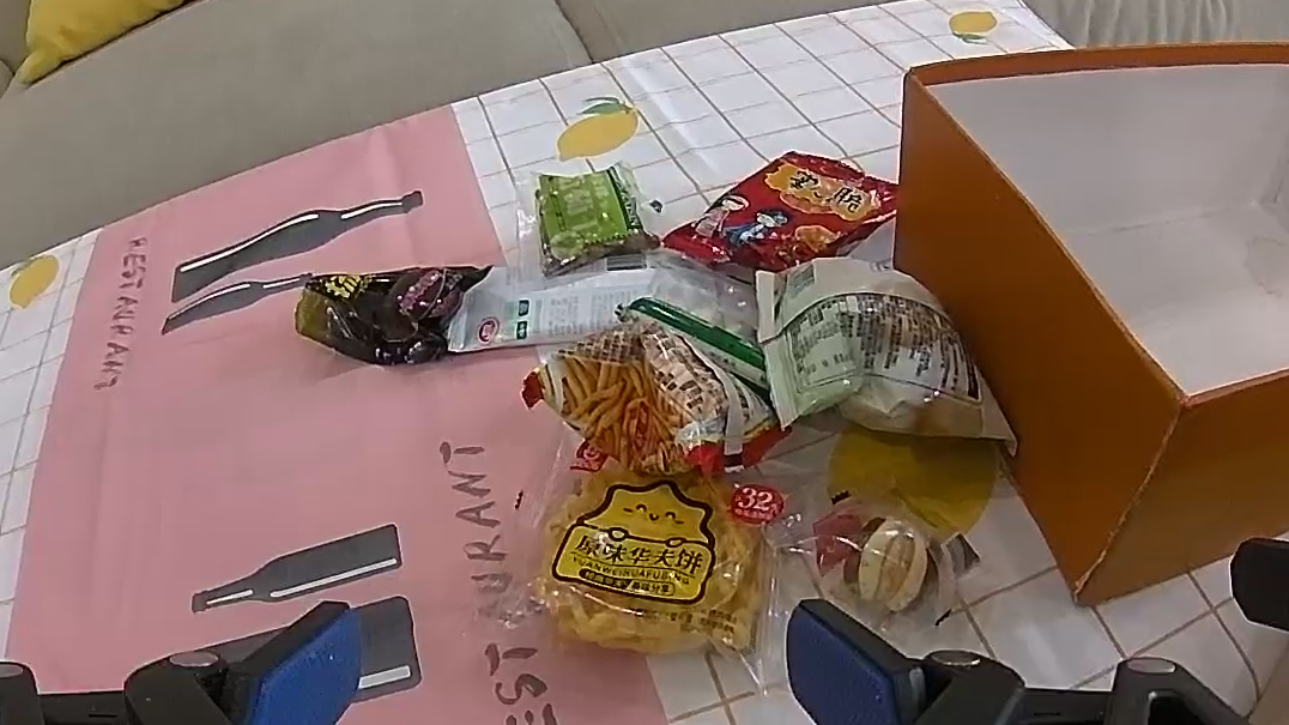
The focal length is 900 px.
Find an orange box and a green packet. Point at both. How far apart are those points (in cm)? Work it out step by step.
Orange box: at (1229, 292), depth ≈ 38.5 cm
Green packet: at (591, 217), depth ≈ 45.4 cm
Difference across the image ≈ 34.5 cm
Depth difference = 45.4 − 38.5 = 6.9 cm
Distance = √(difference across the image² + depth difference²) = √(34.5² + 6.9²) = 35.2 cm
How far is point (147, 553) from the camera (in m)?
0.393
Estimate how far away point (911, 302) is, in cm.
33.7
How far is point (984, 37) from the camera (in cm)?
60.2
